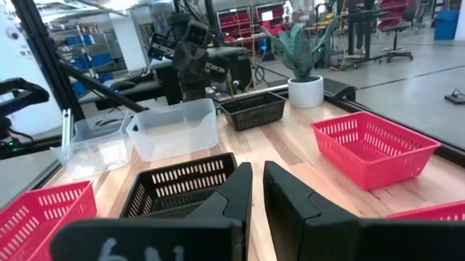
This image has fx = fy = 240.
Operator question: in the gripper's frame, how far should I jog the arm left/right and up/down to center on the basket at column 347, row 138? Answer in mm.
Move 206 mm to the right and 112 mm down.
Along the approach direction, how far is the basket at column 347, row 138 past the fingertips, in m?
0.322 m from the fingertips.
